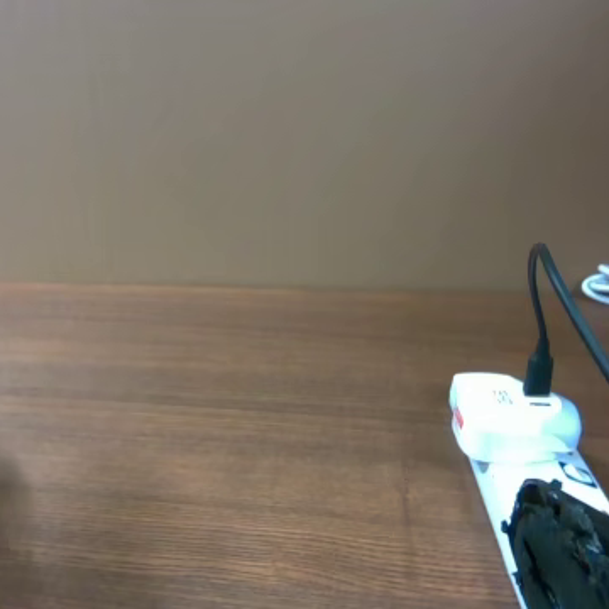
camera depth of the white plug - 33 cm
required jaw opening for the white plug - 7 cm
